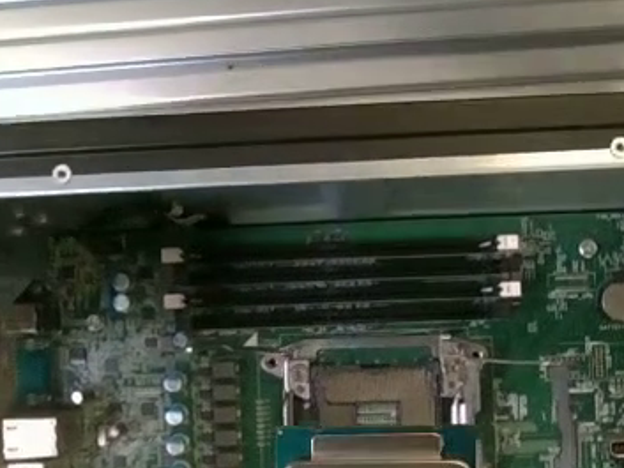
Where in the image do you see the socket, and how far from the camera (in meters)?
(372, 387), 0.311 meters

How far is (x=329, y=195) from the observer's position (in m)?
0.28

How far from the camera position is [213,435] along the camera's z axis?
0.32 meters

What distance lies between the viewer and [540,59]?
1.162 feet

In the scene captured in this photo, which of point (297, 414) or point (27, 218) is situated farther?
point (297, 414)

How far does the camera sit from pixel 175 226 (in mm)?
325

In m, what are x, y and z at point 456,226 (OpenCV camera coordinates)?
(0.067, -0.003, 0.323)

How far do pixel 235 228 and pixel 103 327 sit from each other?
0.258 ft

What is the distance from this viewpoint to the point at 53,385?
0.32m

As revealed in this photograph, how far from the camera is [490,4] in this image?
0.36 m

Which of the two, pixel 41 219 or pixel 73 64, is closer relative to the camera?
pixel 41 219

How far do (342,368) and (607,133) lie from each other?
17.6cm

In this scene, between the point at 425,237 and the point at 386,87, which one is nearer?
the point at 425,237

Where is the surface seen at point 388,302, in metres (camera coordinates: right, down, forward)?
(0.035, 0.032, 0.320)

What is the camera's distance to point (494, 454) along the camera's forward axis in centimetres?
31.0

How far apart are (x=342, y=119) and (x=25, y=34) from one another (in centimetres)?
26.5

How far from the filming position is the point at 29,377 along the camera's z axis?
0.32m

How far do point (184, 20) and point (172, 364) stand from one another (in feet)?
0.58
